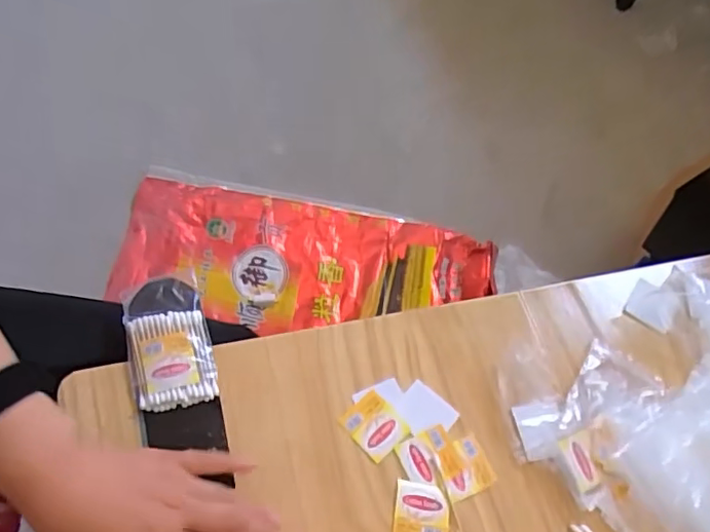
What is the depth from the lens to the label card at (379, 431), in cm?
44.4
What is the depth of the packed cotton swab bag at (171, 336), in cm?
45.5
